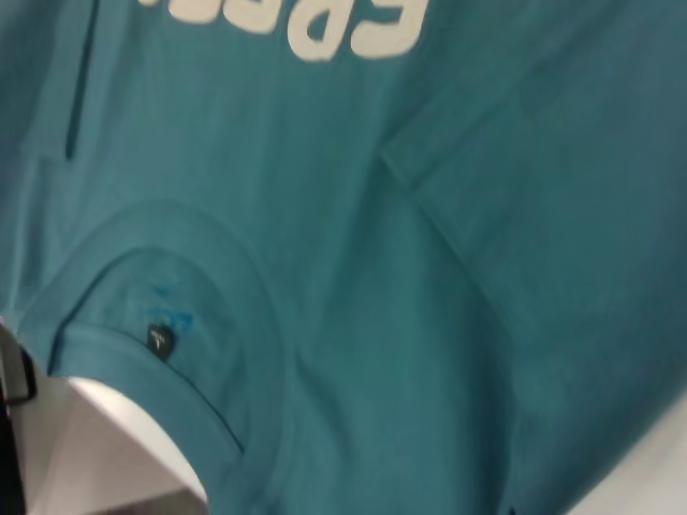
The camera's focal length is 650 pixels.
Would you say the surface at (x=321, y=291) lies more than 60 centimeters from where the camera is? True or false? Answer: False
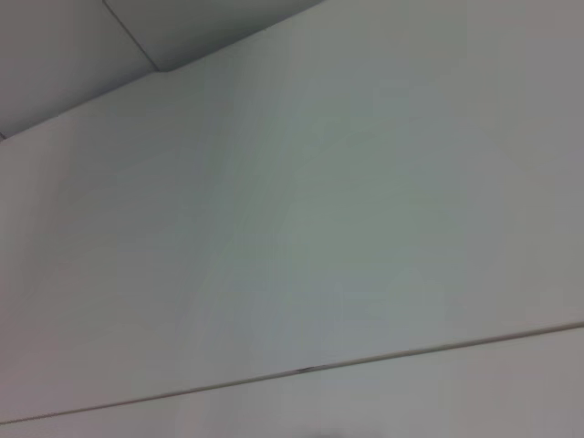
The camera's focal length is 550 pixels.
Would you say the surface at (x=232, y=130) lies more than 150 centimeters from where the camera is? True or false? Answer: False
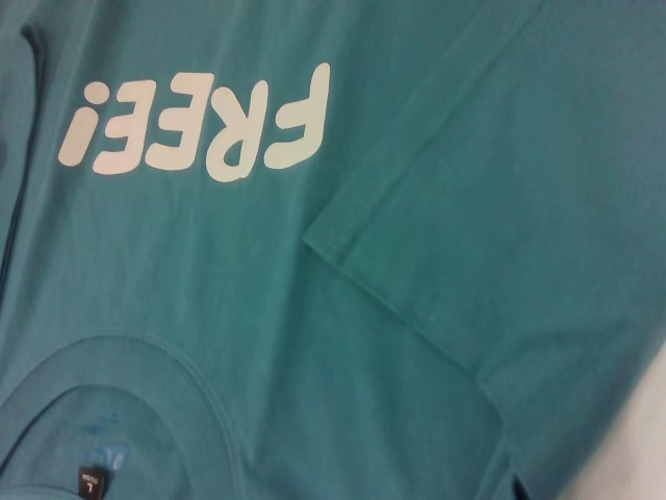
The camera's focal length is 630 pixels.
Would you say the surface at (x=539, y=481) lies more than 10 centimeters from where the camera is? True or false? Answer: True
